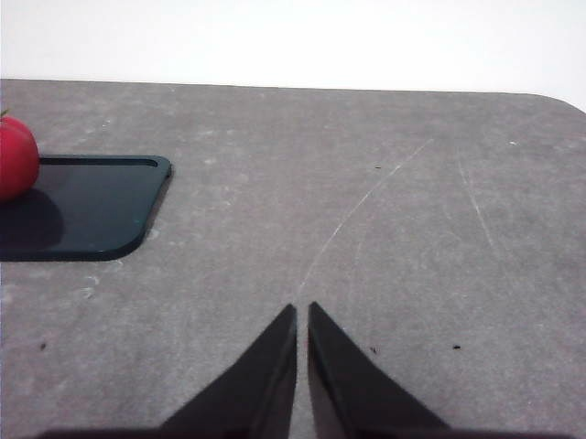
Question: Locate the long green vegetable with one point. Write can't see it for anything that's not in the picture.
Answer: can't see it

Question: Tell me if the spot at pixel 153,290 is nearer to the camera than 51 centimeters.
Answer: yes

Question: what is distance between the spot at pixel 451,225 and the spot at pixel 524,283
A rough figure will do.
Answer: ~8 centimeters

